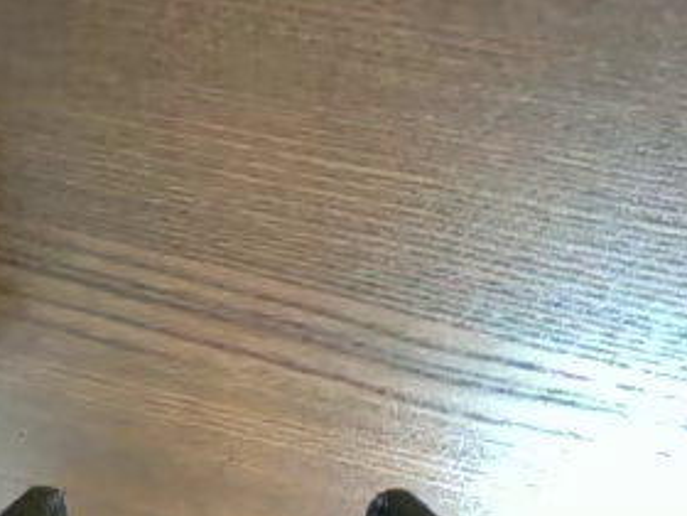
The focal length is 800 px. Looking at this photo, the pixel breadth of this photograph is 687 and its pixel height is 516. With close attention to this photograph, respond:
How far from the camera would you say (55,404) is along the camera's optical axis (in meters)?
0.256

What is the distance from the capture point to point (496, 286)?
0.224m

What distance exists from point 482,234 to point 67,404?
0.472ft

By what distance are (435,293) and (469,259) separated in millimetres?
14

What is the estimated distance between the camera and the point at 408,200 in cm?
21.6

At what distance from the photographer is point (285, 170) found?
8.46 inches

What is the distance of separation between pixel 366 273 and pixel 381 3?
73mm

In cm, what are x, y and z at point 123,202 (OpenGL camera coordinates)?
(-6.3, 1.6, -22.3)

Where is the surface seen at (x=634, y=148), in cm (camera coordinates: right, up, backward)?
(6.9, 2.7, -20.6)

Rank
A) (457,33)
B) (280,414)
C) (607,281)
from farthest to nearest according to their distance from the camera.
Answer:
(280,414) > (607,281) > (457,33)

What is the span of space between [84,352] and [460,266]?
0.119 meters

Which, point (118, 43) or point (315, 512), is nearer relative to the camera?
point (118, 43)

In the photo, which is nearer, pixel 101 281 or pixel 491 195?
pixel 491 195

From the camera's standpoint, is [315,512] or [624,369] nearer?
[624,369]

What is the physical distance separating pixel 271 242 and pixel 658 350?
4.24 inches

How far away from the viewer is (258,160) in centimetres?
21.5

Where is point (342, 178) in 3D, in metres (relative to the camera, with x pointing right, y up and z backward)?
(-0.001, 0.021, -0.215)

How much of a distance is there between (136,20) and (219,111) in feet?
0.105

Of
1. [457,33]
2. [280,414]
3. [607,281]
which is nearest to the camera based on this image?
[457,33]

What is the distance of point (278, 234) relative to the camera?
22.3 centimetres

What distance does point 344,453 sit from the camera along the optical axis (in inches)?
9.96

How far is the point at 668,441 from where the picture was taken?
9.46 inches

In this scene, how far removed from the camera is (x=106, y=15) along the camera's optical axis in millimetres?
201
